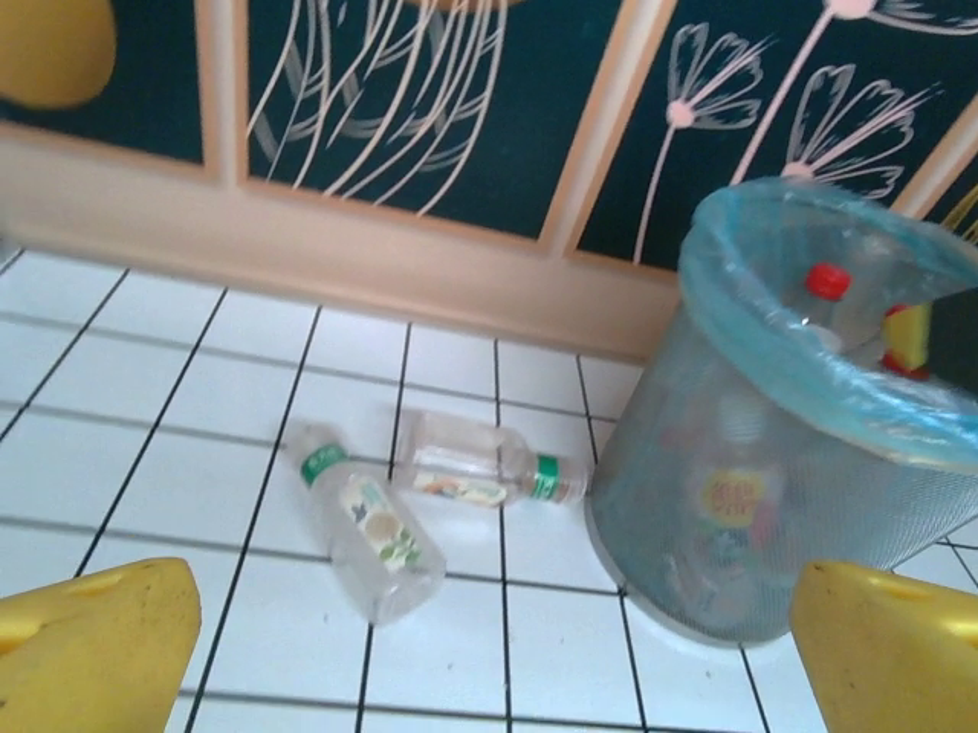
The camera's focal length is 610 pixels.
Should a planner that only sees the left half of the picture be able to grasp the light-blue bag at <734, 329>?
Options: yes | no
no
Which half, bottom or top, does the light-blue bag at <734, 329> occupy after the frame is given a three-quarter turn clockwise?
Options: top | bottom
top
